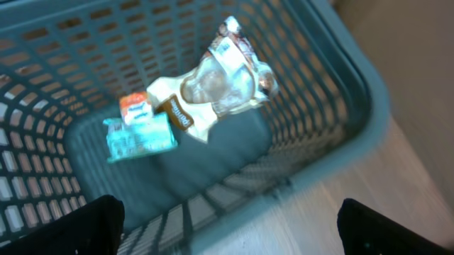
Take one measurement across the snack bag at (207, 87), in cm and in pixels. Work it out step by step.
Physical size ≈ 19.2 cm
Endpoints: (169, 116), (255, 53)
Apparent size = √((255 - 169)² + (116 - 53)²) = 107 px
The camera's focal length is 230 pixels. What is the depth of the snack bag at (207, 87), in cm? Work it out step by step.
Depth = focal length × physical size / apparent size = 230 × 19.2 / 107 = 41.3 cm
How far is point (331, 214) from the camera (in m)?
0.489
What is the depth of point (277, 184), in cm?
21.5
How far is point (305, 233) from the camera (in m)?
0.470
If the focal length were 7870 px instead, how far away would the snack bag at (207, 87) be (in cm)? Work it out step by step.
Depth = focal length × physical size / apparent size = 7870 × 19.2 / 107 = 1412.2 cm
